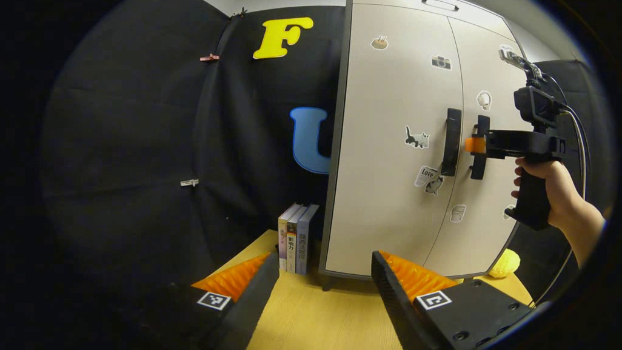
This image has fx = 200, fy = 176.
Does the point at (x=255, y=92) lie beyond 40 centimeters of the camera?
Yes.
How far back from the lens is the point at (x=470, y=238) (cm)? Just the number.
32.4
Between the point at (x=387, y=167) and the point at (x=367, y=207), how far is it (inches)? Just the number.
4.1
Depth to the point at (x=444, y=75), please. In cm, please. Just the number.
27.5
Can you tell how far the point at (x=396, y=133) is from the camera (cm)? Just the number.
33.8
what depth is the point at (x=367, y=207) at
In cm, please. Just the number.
38.9
